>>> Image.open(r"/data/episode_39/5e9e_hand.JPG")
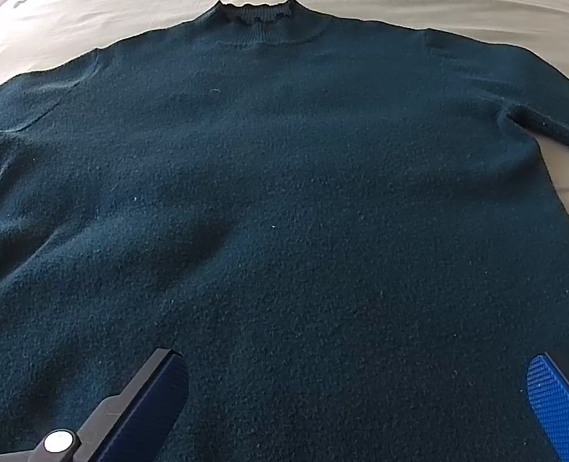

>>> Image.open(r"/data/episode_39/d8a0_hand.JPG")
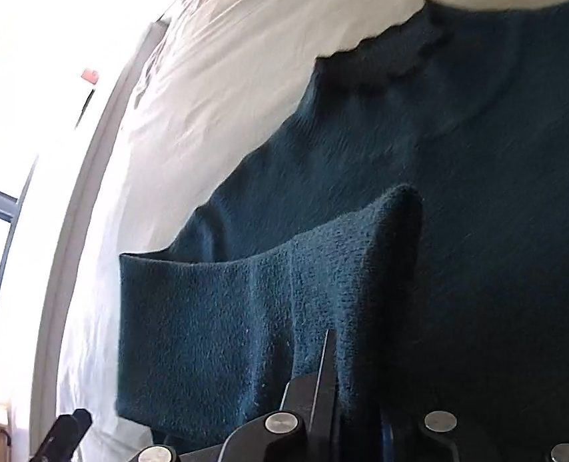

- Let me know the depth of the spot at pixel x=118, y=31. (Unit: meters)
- 1.864 m.
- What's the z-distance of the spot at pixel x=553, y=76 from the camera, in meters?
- 0.186 m.
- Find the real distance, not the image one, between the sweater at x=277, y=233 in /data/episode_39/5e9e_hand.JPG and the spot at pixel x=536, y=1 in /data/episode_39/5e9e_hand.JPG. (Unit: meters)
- 0.656 m.
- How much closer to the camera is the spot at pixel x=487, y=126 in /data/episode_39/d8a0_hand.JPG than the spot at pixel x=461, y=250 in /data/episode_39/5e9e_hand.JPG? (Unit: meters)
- 0.043 m.
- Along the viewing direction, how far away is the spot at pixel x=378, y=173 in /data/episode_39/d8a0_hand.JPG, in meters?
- 0.256 m.
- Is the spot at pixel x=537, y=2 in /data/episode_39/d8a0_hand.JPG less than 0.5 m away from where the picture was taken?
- Yes.
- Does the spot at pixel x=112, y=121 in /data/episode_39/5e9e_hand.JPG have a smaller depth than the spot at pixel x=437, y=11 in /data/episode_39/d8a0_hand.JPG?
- No.
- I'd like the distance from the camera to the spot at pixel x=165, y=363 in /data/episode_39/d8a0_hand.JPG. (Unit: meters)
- 0.293 m.
